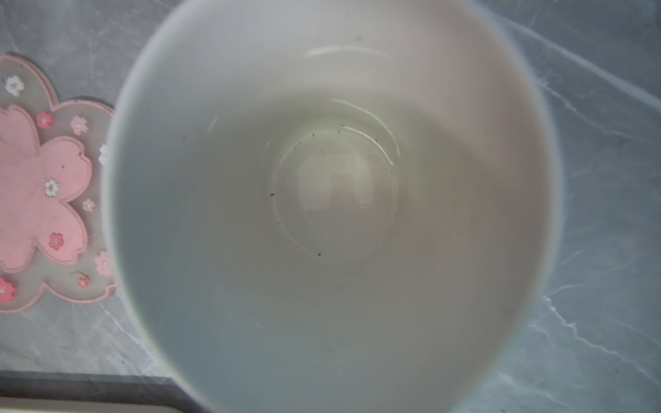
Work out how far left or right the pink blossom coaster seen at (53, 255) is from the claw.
left 17.4 cm

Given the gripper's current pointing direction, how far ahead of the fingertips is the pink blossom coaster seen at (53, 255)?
6.0 cm

